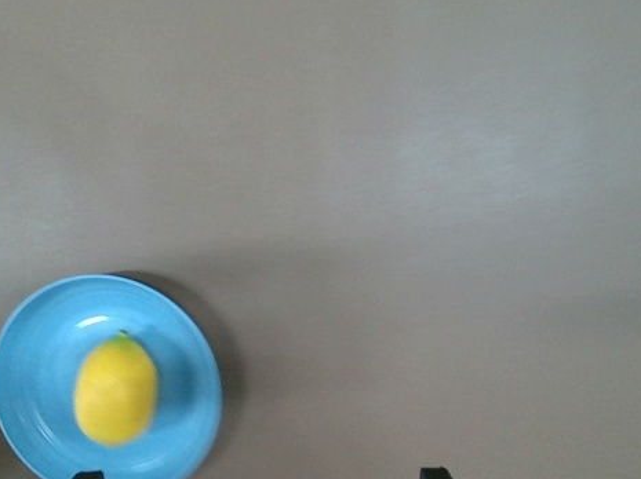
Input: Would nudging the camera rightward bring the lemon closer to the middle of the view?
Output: no
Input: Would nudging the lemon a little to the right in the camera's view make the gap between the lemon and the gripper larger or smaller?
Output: smaller
